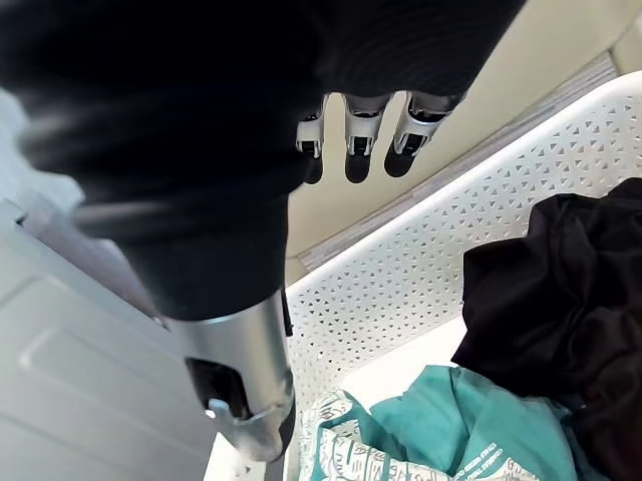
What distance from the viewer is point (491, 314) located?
21.8cm

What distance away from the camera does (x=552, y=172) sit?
8.85 inches

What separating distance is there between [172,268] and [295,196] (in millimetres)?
242

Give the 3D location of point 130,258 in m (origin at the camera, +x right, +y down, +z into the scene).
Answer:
(-0.037, 0.001, 0.061)

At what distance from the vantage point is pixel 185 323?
67 mm

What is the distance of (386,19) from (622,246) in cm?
24.8

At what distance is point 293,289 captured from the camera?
0.286m

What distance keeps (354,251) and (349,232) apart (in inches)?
1.65

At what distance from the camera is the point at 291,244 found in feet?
1.032

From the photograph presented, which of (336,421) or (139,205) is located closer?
(139,205)

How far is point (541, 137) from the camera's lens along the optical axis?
8.38 inches

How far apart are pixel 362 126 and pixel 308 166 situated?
0.092 metres

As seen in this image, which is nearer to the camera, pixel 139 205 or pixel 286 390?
pixel 139 205

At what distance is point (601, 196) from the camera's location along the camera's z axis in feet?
0.747

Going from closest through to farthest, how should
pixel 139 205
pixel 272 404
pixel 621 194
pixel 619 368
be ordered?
pixel 139 205 < pixel 272 404 < pixel 619 368 < pixel 621 194

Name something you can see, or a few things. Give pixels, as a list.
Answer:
- black garment [562, 302]

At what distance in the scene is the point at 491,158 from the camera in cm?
22.3

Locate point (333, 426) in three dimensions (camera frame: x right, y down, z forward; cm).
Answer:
(1.7, 14.8, 25.4)
